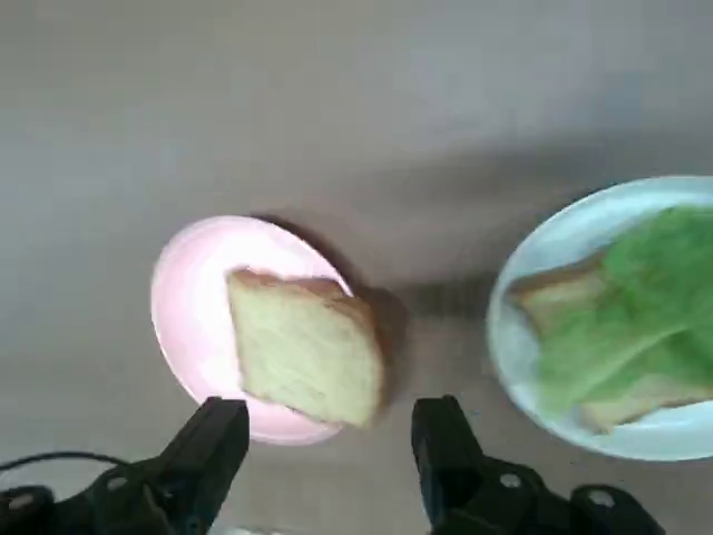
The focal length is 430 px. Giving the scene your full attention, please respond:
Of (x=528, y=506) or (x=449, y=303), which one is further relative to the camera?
(x=449, y=303)

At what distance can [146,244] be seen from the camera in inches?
15.30

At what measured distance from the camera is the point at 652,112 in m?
0.241

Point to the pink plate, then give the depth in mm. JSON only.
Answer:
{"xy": [184, 307], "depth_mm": 375}

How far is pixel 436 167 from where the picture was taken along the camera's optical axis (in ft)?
0.944

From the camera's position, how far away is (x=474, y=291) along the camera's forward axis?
30.6cm

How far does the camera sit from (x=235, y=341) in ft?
1.227

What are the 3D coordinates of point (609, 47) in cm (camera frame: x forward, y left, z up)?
(23.7, -13.9, 12.5)

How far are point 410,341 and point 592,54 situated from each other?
22.1cm

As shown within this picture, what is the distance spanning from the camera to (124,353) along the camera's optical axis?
0.446 meters

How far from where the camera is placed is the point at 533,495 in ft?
0.291

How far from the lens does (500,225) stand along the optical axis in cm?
28.6

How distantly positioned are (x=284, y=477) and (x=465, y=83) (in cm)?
38.8

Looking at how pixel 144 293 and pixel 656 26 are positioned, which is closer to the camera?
pixel 656 26

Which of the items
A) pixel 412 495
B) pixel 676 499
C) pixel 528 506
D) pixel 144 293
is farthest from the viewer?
pixel 144 293

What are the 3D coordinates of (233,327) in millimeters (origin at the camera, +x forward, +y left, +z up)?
(352, 104, -45)

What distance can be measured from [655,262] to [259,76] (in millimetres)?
279

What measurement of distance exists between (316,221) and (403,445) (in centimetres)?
20.5
